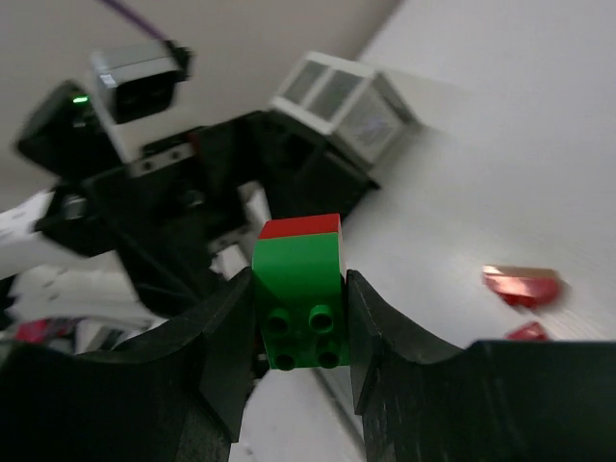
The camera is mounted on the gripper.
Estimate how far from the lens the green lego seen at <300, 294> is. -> 0.132 m
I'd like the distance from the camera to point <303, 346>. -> 0.138 m
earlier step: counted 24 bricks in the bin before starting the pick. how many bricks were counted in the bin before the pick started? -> 24 bricks were counted in the bin.
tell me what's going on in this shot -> a dark two-fingered gripper is holding a green and red toy block up close to the camera. behind it is a pale tabletop with a couple of small red pieces lying on it. on the left there's blurry black and white equipment that looks like part of a robot arm.
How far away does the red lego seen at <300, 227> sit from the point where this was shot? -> 0.150 m
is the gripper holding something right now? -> yes, there's a block pinched between its two fingers.
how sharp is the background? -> pretty blurry and out of focus
